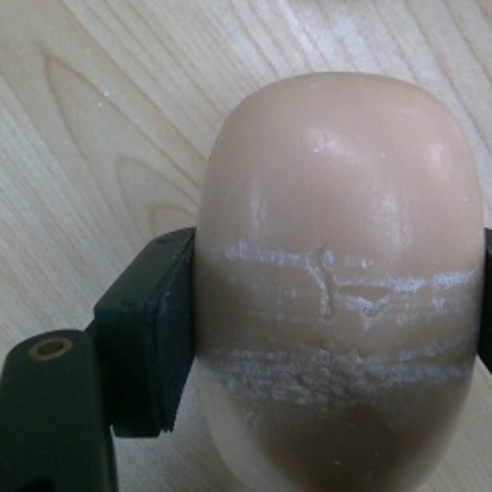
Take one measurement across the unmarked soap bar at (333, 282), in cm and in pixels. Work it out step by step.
Actual size ≈ 5.4 cm
Edges: (195, 282), (480, 282)
Apparent size = 480 − 195 = 285 px
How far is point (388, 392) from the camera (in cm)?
7.9
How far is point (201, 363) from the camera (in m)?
0.09
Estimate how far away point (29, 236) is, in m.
0.12
